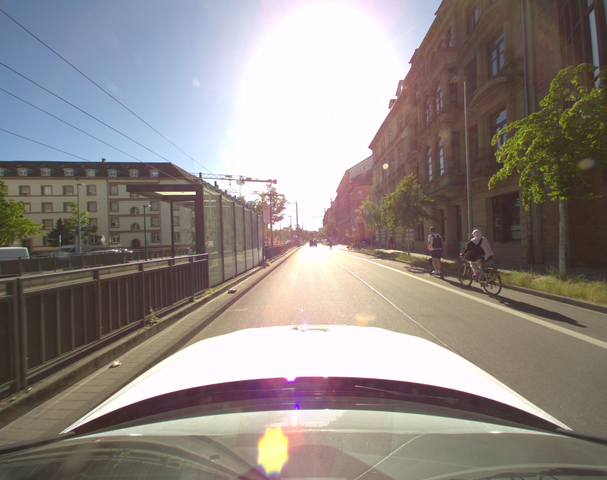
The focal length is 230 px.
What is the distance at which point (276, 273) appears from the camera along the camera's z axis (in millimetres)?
10541

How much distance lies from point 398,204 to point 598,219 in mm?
8603

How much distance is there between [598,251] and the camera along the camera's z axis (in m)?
8.90

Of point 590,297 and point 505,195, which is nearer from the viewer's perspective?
point 590,297

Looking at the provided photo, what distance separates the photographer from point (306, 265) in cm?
1336

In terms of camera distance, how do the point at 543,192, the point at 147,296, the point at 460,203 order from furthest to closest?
the point at 460,203
the point at 543,192
the point at 147,296

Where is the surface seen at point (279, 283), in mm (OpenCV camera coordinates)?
(-988, 1564, 8031)

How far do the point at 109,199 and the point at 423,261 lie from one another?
183 feet

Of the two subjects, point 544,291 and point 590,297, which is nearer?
point 590,297

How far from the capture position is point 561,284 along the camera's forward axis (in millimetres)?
5949

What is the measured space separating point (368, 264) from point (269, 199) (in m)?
9.25

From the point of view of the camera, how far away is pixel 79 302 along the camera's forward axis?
251cm

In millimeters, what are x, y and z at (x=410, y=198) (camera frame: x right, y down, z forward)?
(6916, -2668, 15271)

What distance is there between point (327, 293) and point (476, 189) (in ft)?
41.4

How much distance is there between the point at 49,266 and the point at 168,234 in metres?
36.3

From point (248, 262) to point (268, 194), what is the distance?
1004 centimetres

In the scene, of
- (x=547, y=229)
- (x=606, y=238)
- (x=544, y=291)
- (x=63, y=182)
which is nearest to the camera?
(x=544, y=291)

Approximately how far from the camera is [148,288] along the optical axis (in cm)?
351

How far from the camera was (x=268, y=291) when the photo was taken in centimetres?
685

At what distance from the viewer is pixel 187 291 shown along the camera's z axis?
15.3 ft

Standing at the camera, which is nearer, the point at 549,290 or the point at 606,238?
the point at 549,290

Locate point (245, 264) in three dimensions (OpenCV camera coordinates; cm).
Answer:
(-253, 106, 928)

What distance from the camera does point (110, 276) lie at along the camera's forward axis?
286cm
